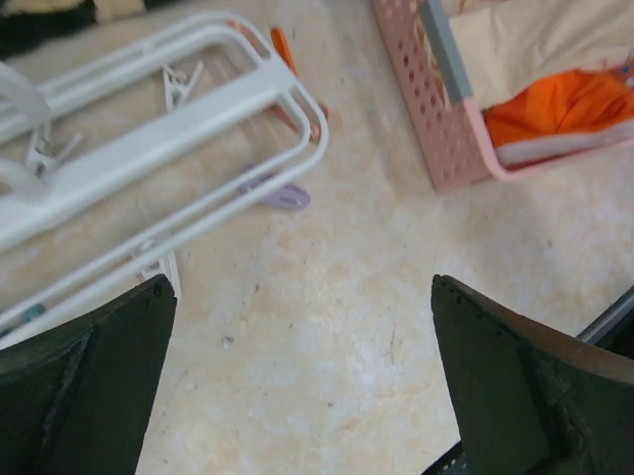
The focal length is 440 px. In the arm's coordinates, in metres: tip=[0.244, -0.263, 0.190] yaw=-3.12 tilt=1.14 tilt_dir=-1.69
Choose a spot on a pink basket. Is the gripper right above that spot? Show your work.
Pink basket: pixel (455, 142)
Going straight down, the gripper lands at: (231, 315)
Gap right in the image ≈ 0.159 m
Gap up in the image ≈ 0.131 m
Image right, in the arm's axes = (cos(yaw), sin(yaw)) = (cos(-3.12), sin(-3.12)) = (-1.000, -0.022)
Image up, in the arm's axes = (-sin(yaw), cos(yaw)) = (0.022, -1.000)
Move = gap right * image right + gap up * image up = 0.159 * (-1.000, -0.022) + 0.131 * (0.022, -1.000) = (-0.156, -0.134) m
Goal = tip + move = (0.244, -0.263) + (-0.156, -0.134) = (0.088, -0.397) m
Distance to move = sqrt((-0.156)^2 + (-0.134)^2) = 0.206 m
Lined up (within 0.02 m)? 0.206 >= 0.02, so no
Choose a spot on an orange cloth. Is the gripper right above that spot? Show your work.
Orange cloth: pixel (576, 102)
Going straight down, the gripper lands at: (231, 315)
Gap right in the image ≈ 0.322 m
Gap up in the image ≈ 0.208 m
Image right, in the arm's axes = (cos(yaw), sin(yaw)) = (cos(-3.12), sin(-3.12)) = (-1.000, -0.022)
Image up, in the arm's axes = (-sin(yaw), cos(yaw)) = (0.022, -1.000)
Move = gap right * image right + gap up * image up = 0.322 * (-1.000, -0.022) + 0.208 * (0.022, -1.000) = (-0.317, -0.215) m
Goal = tip + move = (0.244, -0.263) + (-0.317, -0.215) = (-0.073, -0.478) m
Distance to move = sqrt((-0.317)^2 + (-0.215)^2) = 0.383 m
Lined up (within 0.02 m)? 0.383 >= 0.02, so no
